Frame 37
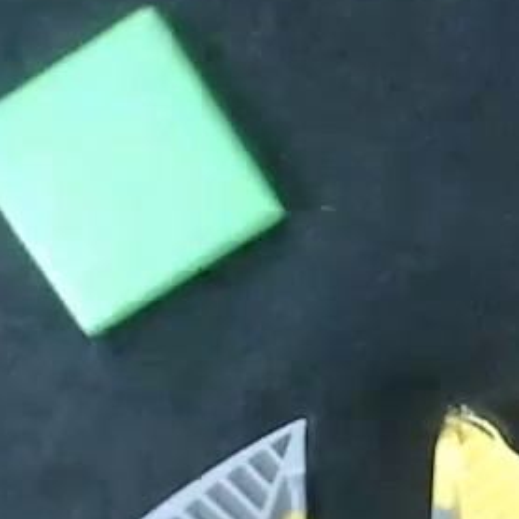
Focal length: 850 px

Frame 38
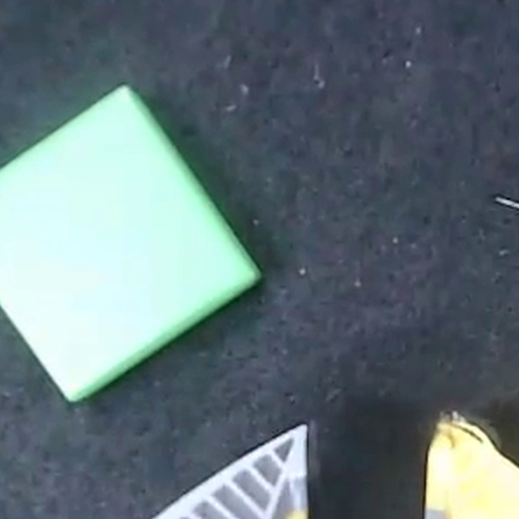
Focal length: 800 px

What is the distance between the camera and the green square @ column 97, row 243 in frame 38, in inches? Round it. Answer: 5 in
